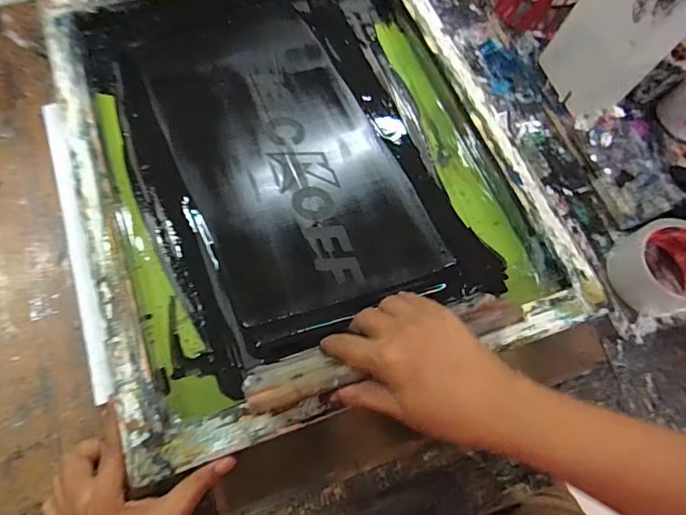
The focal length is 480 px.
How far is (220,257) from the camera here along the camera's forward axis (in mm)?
500

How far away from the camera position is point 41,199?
509mm

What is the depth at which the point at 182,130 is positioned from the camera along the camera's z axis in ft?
1.822

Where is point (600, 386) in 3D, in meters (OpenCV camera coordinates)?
(0.259, 0.129, 0.512)

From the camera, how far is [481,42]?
643mm

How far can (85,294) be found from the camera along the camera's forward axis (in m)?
0.477

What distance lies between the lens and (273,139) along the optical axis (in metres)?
0.554

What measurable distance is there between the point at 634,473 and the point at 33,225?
0.576 meters

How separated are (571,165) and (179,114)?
1.561ft

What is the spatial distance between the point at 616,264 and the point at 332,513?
0.401 metres

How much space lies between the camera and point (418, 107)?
587 millimetres

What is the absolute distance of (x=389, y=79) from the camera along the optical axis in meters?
0.599

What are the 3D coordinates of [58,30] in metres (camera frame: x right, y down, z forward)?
(-0.338, -0.269, 0.531)

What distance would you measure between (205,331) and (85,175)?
0.674 ft

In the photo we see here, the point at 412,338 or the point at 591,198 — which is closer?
the point at 412,338

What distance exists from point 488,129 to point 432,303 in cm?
24.3

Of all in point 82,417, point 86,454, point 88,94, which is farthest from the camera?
point 88,94

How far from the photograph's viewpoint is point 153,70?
0.577 metres

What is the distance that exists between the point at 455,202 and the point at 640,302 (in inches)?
8.78

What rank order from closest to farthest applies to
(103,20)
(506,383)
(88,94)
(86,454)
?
(506,383) → (86,454) → (88,94) → (103,20)

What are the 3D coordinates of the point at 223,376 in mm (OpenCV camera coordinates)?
(-116, 112, 457)

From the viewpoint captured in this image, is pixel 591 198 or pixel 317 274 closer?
pixel 317 274

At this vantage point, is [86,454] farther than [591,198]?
No
